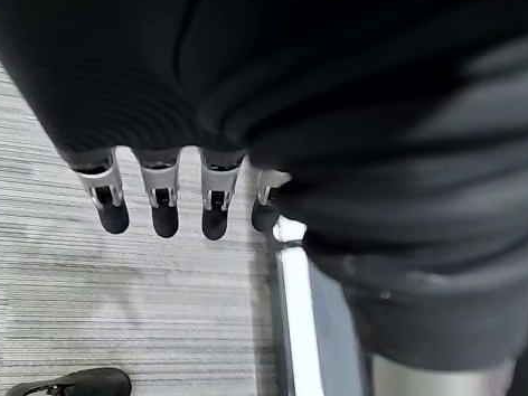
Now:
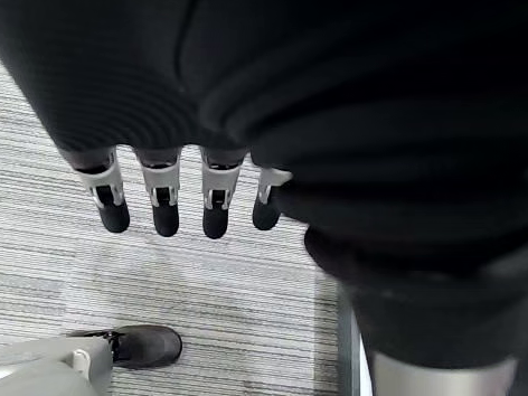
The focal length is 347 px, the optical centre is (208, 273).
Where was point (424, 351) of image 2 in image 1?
on the gripper
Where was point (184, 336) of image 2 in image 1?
[132, 374]
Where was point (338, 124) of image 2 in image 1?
on the gripper
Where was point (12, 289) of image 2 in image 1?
out of view
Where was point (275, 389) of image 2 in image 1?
out of view
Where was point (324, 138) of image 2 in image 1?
on the gripper
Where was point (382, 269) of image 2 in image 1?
on the gripper
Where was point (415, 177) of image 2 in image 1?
on the gripper
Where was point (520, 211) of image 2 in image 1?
on the gripper
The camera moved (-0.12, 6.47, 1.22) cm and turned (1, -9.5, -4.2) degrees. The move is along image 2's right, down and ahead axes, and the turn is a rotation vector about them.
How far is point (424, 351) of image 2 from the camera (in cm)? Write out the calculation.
Match in image 1: it moves with the camera, so can't triangulate
Estimated depth ~ 6.9 cm
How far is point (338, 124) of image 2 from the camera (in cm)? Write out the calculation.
Match in image 1: it moves with the camera, so can't triangulate
Estimated depth ~ 5.0 cm
